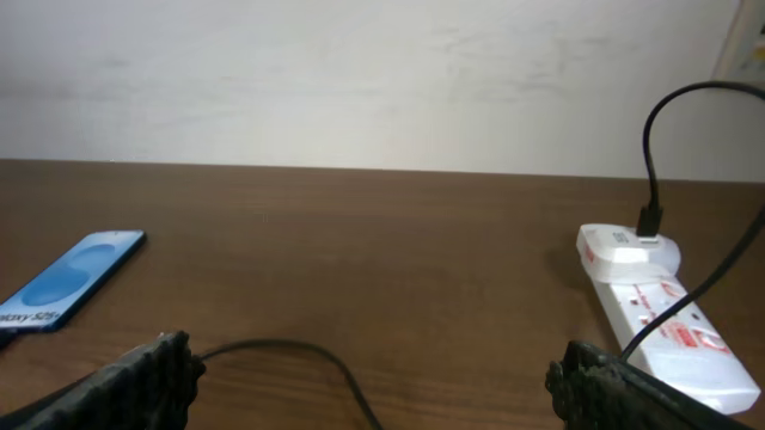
Input: What's the approach distance from the fingertips to the phone at (x=38, y=309)?
Output: 21.0 cm along the approach axis.
Input: Horizontal alignment with the phone at (x=38, y=309) requires moving which way, left or right?
Output: Left, I think.
